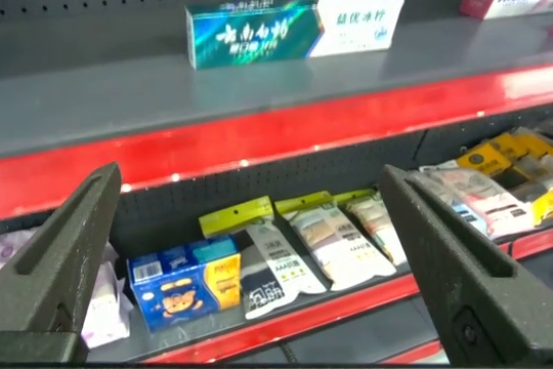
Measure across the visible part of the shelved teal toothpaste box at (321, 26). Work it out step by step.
Real size ≈ 21.8 cm
Edge pixels: (187, 37), (396, 20)
Size in the image = sqrt((396 - 187)^2 + (37 - 20)^2) = 210 px
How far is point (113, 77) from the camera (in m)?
0.315
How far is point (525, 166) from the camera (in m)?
0.803
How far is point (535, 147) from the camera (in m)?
0.836
